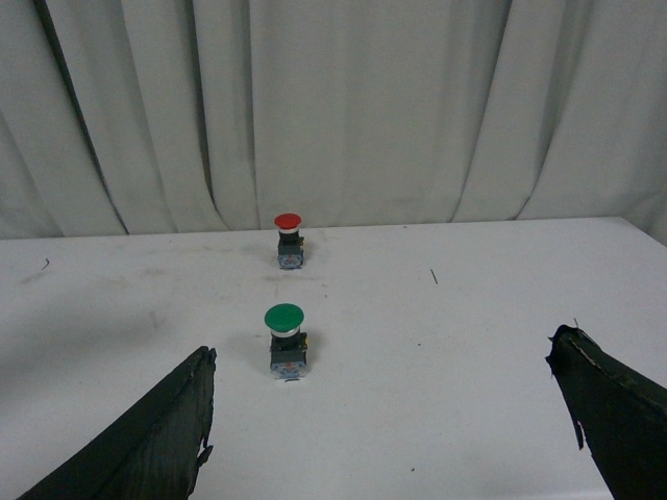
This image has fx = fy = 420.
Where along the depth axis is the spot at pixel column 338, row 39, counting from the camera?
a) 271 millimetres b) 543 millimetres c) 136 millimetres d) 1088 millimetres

b

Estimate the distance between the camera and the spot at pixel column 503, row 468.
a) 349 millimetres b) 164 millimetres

a

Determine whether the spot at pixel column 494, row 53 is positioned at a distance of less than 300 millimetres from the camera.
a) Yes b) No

b

